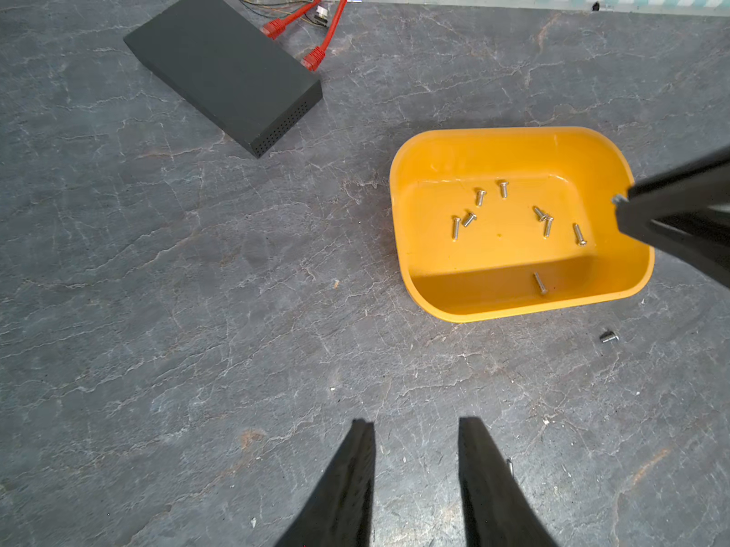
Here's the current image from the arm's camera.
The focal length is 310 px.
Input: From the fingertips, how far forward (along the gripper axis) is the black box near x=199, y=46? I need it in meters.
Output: Estimated 0.301 metres.
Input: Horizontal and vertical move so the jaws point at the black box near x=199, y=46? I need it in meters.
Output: Move 0.210 metres left and 0.133 metres up.
